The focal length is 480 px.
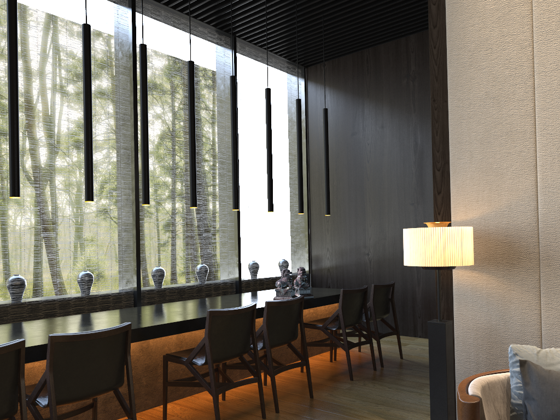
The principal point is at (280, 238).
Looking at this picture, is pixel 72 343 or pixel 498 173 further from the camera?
pixel 498 173

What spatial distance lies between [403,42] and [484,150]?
413 cm

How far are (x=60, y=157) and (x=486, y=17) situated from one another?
1755 cm

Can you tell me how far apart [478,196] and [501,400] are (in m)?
1.15

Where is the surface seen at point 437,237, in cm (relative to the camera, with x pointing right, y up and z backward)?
(83, 1, -255)

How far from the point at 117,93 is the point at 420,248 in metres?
3.75

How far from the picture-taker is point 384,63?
6.55 m

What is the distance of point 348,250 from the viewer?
693 centimetres

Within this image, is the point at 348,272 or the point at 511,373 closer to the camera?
the point at 511,373

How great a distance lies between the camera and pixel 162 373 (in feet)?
12.6

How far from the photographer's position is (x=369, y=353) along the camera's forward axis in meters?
5.43

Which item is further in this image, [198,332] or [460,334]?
[198,332]

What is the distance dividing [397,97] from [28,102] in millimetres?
14911

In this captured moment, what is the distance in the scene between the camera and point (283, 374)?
15.2 feet

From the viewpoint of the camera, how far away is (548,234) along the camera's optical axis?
8.56 feet

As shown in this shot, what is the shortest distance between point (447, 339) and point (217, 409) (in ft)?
4.98

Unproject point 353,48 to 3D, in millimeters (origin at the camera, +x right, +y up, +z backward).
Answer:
(1023, 2647, -6735)

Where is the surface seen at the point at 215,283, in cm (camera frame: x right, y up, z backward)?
(-80, -55, -597)

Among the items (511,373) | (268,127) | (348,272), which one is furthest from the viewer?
(348,272)

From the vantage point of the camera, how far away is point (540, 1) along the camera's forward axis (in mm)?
2627

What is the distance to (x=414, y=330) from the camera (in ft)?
20.7

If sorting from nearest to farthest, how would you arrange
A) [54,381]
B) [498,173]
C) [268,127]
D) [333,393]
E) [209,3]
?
[54,381] → [498,173] → [333,393] → [268,127] → [209,3]

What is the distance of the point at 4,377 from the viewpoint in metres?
2.25
